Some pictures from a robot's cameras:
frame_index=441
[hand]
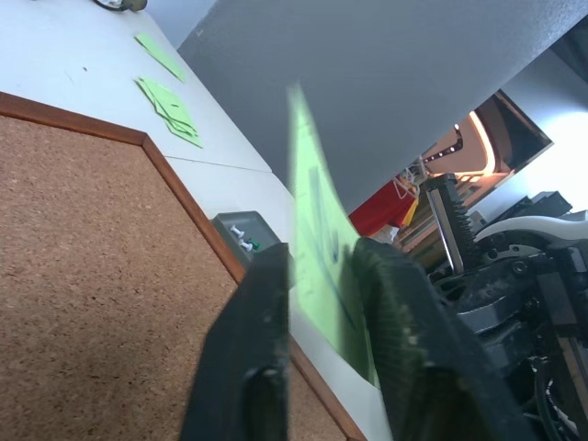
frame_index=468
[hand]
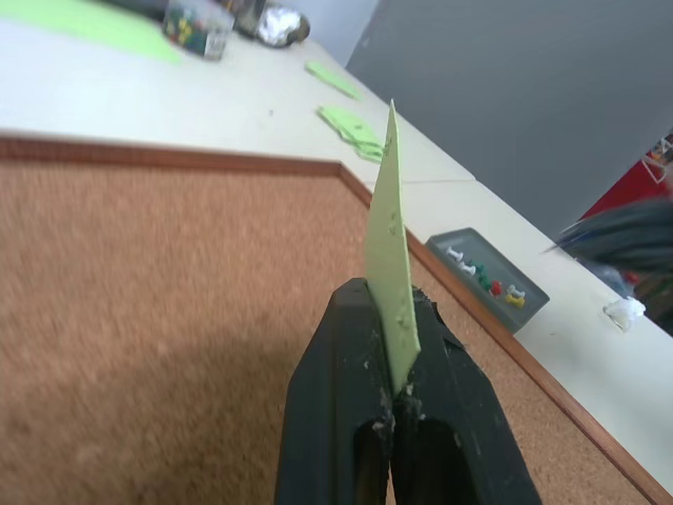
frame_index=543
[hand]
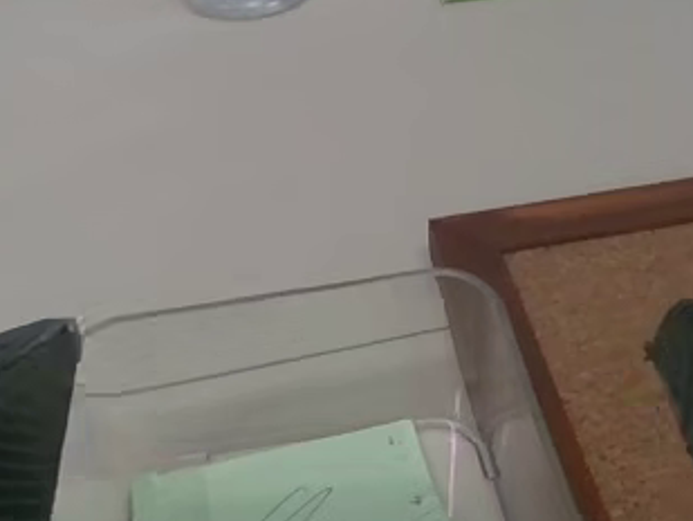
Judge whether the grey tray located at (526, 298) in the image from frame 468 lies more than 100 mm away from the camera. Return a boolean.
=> true
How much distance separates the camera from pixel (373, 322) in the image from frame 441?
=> Approximately 76 mm.
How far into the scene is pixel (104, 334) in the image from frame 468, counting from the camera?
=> Close to 122 mm.
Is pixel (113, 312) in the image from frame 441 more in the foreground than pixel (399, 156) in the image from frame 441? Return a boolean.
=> true
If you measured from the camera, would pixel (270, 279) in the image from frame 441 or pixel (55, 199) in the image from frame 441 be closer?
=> Going with pixel (270, 279) in the image from frame 441.
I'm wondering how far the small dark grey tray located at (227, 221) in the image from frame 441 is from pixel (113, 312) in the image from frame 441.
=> approx 175 mm
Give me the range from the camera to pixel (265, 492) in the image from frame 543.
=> Roughly 222 mm from the viewpoint.
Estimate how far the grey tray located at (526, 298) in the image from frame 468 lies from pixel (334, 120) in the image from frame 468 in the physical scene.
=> About 260 mm apart.
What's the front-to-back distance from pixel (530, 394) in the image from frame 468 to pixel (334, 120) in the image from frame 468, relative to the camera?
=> By about 225 mm.
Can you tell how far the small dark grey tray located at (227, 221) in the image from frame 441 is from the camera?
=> Somewhere near 327 mm.
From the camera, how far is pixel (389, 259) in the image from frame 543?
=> Estimated at 289 mm.
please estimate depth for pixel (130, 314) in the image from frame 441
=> The depth is 164 mm.
